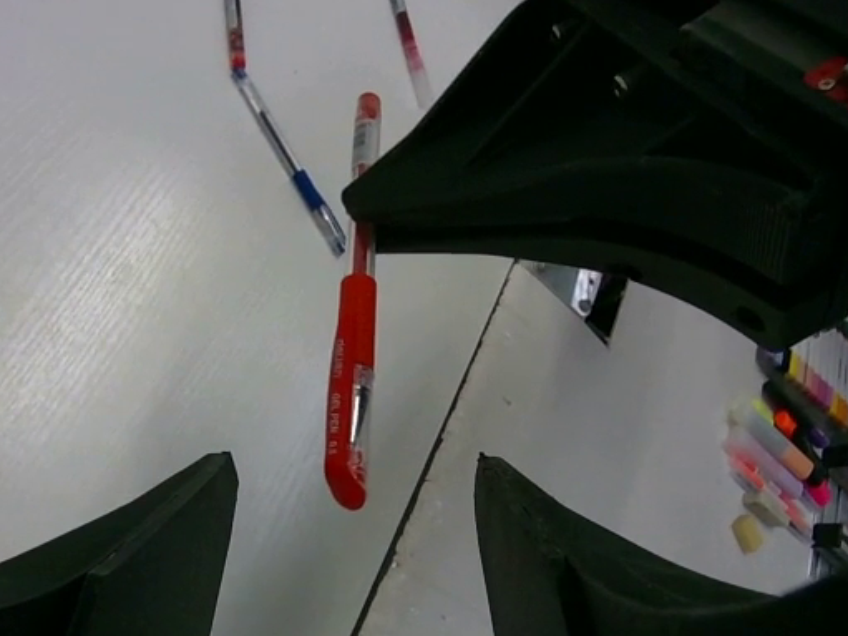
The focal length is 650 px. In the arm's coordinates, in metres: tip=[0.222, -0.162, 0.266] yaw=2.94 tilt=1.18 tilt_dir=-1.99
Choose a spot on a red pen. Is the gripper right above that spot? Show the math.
Red pen: pixel (350, 376)
Going straight down, the gripper lands at: (341, 472)
Error right in the picture ≈ 0.004 m
Error up in the picture ≈ 0.024 m
Picture right, in the arm's axes = (cos(yaw), sin(yaw)) = (cos(2.94), sin(2.94)) = (-0.980, 0.200)
Picture up, in the arm's axes = (-sin(yaw), cos(yaw)) = (-0.200, -0.980)
Move = error right × picture right + error up × picture up = 0.004 × (-0.980, 0.200) + 0.024 × (-0.200, -0.980) = (-0.009, -0.023) m
Goal = tip + move = (0.222, -0.162) + (-0.009, -0.023) = (0.213, -0.185) m
Distance to move = √((-0.009)² + (-0.023)²) = 0.025 m
Lined up (within 0.02 m)? 0.025 ≥ 0.02, so no
